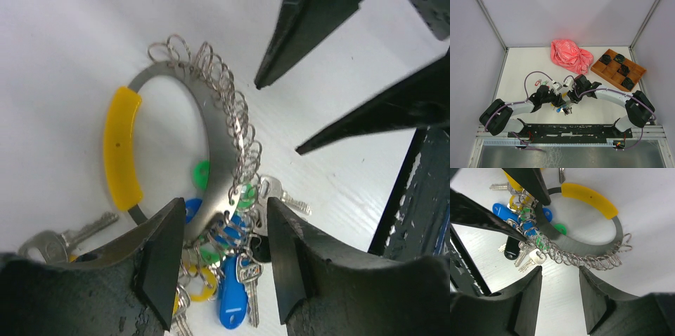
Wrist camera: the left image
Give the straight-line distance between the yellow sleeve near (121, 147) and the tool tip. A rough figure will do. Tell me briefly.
From the end effector fingertips to the yellow sleeve near (121, 147) it is 3in.
